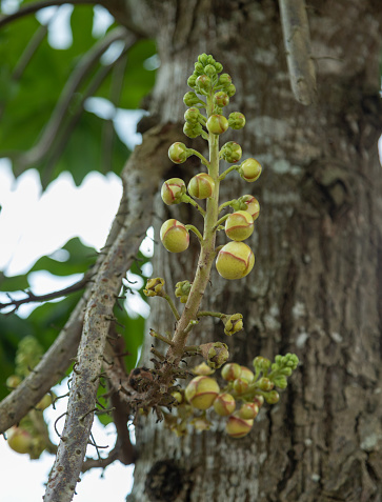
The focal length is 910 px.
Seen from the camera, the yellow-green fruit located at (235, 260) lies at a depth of 0.60 meters.
